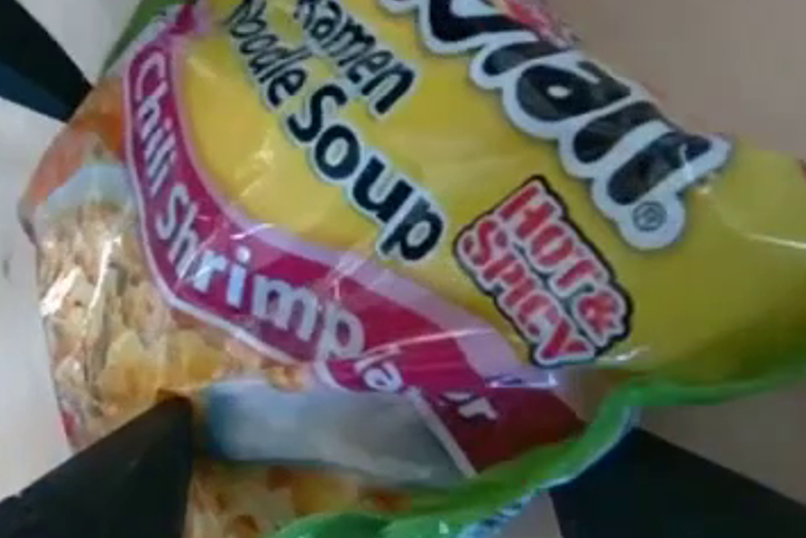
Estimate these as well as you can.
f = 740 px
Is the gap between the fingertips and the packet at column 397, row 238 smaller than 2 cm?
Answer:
no
